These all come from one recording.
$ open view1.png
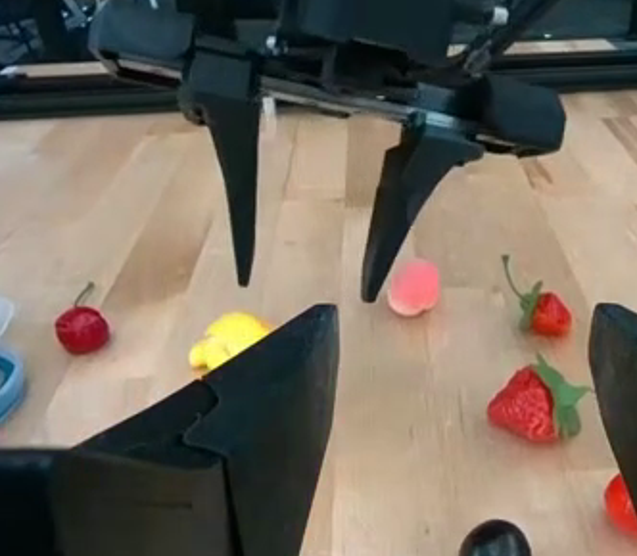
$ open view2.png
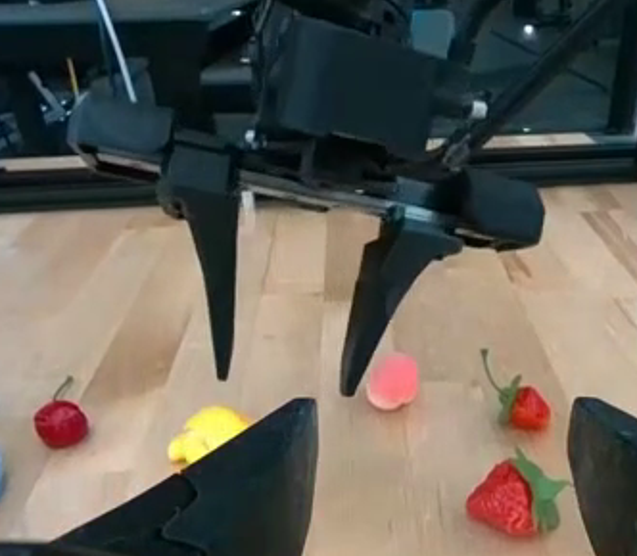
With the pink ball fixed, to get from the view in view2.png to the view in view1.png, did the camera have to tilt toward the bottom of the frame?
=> Yes.
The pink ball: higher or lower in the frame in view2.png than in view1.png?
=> Lower.
